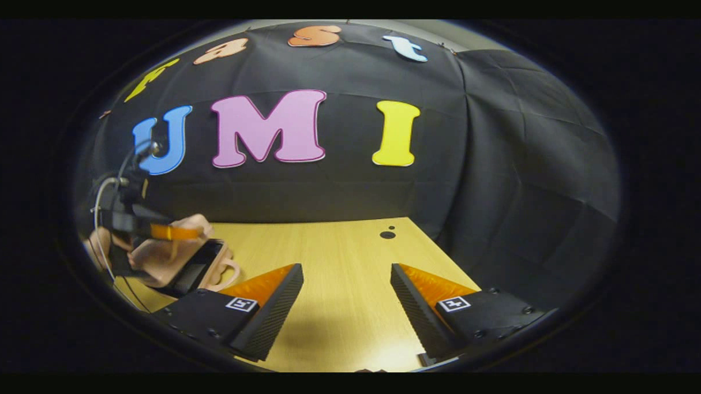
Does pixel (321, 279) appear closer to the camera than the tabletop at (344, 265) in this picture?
Yes
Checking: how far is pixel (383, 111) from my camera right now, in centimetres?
It's 48.6 centimetres away.
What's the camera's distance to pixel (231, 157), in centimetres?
Looks like 43.2 centimetres.
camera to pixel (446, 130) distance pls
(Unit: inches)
About 22.4 inches.
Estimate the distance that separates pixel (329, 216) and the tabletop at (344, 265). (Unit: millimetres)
It comes to 253 millimetres.
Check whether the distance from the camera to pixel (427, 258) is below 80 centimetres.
Yes
